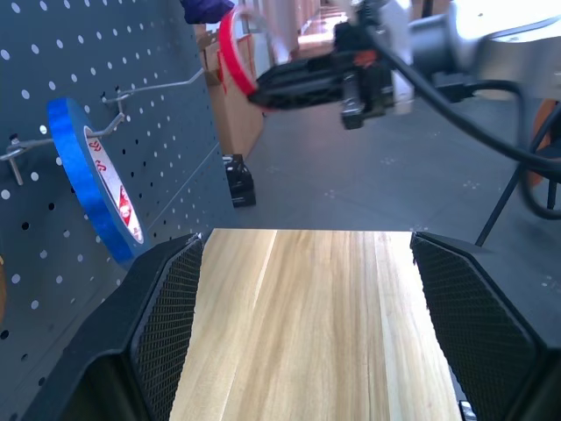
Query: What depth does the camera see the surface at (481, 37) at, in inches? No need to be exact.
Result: 9 inches
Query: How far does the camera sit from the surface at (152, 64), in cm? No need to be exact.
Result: 39 centimetres
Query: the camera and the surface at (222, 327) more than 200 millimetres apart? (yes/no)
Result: yes
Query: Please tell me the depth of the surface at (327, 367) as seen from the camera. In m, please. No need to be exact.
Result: 0.32 metres
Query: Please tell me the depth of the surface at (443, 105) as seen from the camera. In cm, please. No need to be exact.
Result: 18 centimetres
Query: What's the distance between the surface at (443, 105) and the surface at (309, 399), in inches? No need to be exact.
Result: 10 inches
